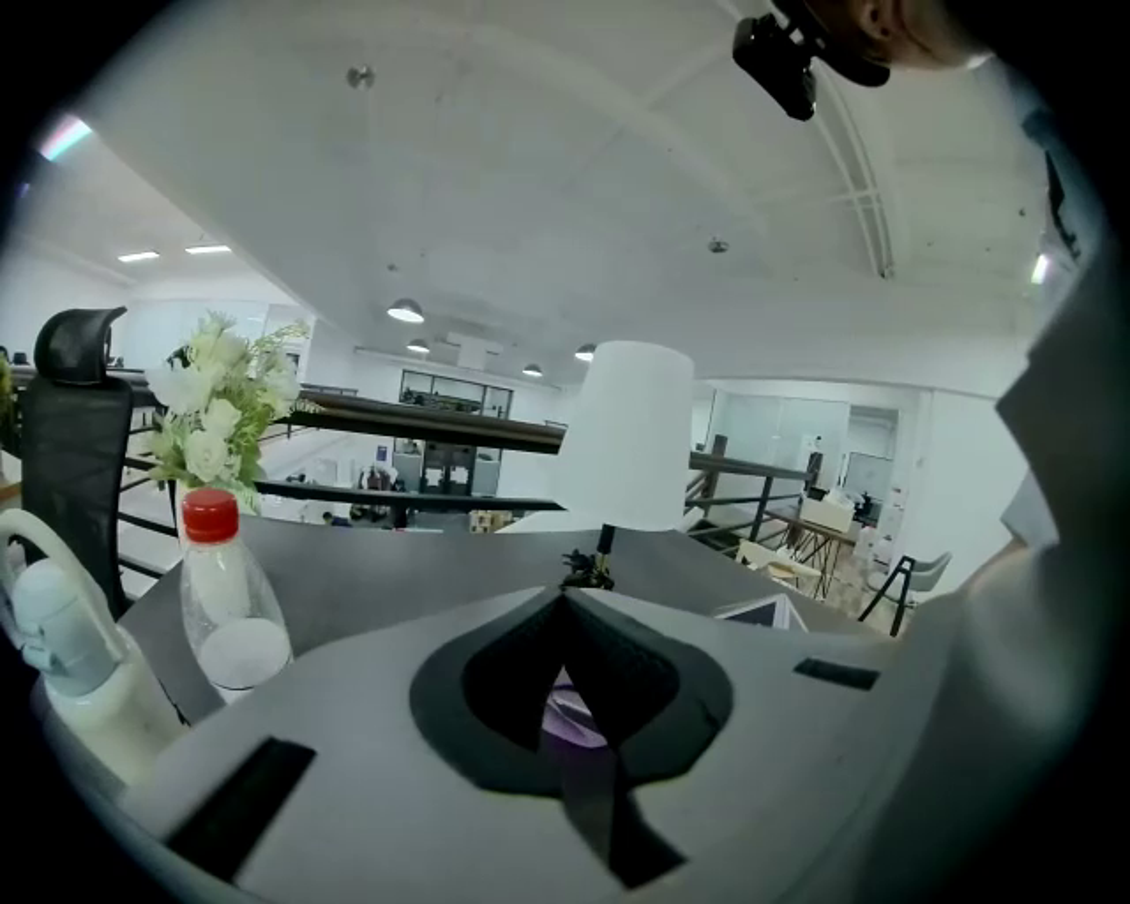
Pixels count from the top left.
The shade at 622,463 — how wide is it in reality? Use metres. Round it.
Approx. 0.12 m.
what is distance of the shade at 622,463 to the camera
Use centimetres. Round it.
Approx. 23 cm.
